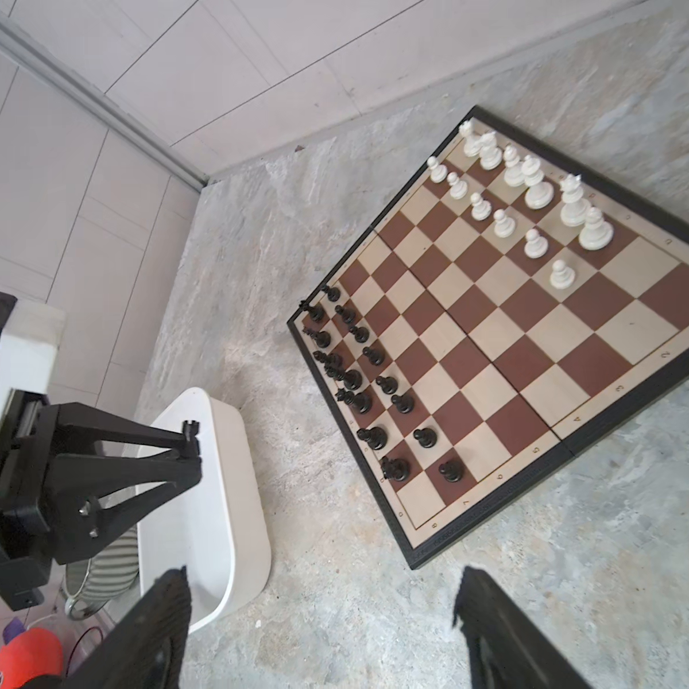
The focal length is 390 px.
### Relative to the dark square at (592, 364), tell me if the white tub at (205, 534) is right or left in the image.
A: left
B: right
A

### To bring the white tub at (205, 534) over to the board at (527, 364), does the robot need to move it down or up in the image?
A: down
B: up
B

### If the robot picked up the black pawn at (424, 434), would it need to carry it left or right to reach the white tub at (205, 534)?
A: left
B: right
A

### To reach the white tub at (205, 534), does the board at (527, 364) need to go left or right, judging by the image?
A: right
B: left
B

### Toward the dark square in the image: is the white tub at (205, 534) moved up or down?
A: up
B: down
A

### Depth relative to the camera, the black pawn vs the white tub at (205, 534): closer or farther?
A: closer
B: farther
A

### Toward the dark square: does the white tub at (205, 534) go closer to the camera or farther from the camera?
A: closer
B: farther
A

